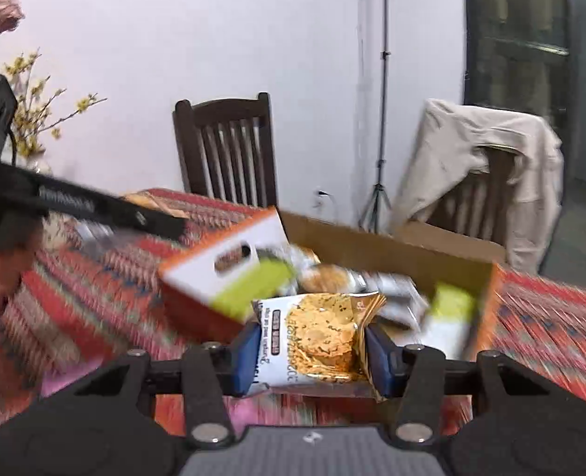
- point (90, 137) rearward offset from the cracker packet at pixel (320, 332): 57 centimetres
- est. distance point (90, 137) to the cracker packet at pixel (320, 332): 81 centimetres
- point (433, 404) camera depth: 6 centimetres
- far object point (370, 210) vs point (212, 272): point (370, 210)
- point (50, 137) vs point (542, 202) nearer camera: point (50, 137)
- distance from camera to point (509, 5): 125 centimetres
